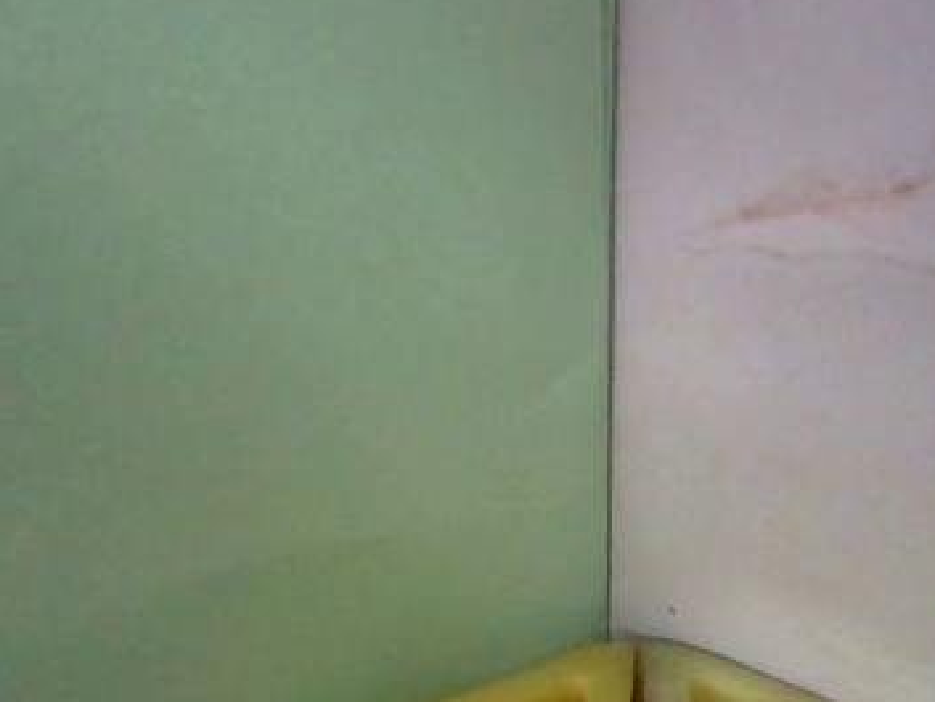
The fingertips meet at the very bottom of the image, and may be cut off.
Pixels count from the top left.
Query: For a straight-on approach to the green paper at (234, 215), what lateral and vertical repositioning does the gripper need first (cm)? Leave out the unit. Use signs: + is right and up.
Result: -2.5, +5.0
